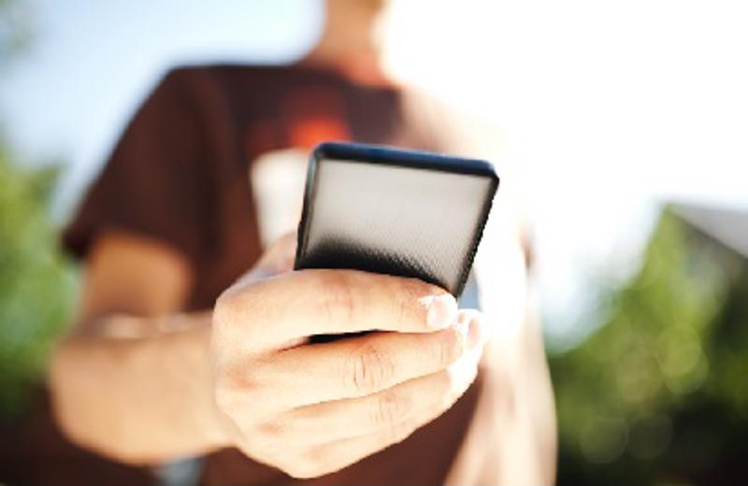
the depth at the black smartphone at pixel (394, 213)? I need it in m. 0.442 meters
